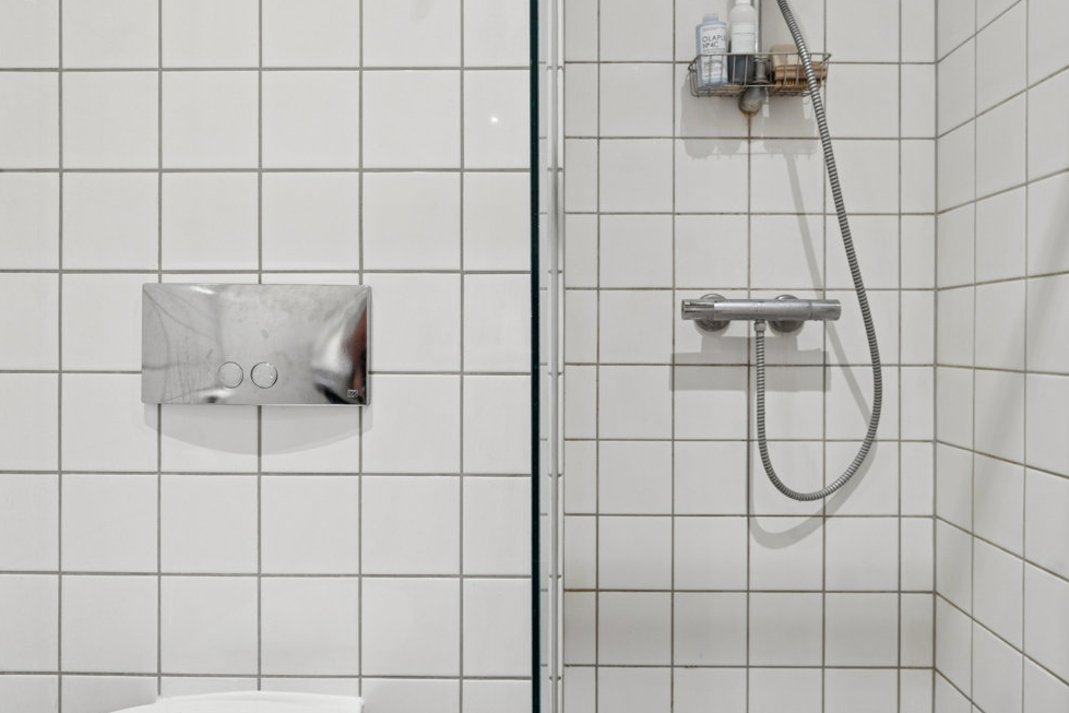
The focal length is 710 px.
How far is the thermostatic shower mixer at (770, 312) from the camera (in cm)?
137.8
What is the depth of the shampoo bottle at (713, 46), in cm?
134.6
